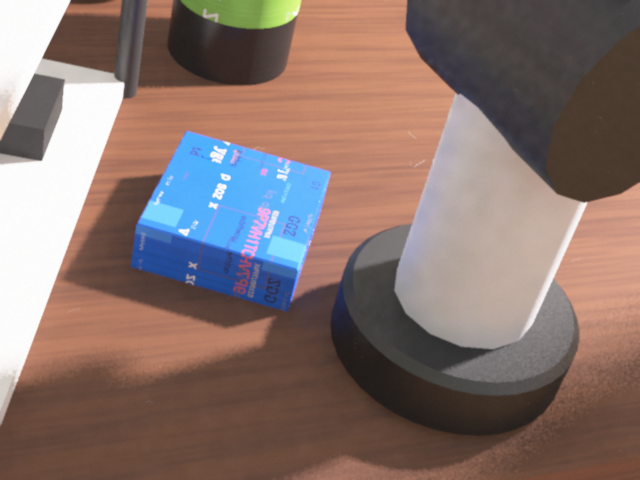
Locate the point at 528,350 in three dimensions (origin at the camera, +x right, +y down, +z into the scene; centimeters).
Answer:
(9.4, 5.0, 51.7)

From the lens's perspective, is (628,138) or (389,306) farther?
(389,306)

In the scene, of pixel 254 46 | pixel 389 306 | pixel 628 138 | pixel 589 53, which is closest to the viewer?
pixel 589 53

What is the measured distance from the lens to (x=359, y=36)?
77.2 centimetres

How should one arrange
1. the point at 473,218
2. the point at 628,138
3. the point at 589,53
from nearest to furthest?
1. the point at 589,53
2. the point at 628,138
3. the point at 473,218

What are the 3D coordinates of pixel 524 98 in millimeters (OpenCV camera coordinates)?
(73, -50, 409)

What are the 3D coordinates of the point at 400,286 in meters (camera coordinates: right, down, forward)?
(0.037, 0.021, 0.523)

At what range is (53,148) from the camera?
59.7cm

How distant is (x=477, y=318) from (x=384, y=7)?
0.37m

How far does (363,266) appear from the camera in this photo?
53.8 centimetres

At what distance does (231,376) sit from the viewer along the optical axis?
0.52 meters

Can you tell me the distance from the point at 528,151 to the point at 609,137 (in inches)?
1.20

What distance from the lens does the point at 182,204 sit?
556 millimetres

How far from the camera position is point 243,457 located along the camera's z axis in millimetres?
483

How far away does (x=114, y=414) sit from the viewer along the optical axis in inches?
19.17

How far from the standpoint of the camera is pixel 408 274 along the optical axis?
515 mm

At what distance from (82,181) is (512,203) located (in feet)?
0.76

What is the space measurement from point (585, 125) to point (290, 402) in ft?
0.61

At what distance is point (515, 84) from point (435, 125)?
29.6 centimetres

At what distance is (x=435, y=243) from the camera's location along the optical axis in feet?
1.61

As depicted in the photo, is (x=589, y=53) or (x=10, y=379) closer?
(x=589, y=53)

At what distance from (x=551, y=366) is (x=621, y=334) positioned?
0.10m

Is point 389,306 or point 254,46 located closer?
point 389,306
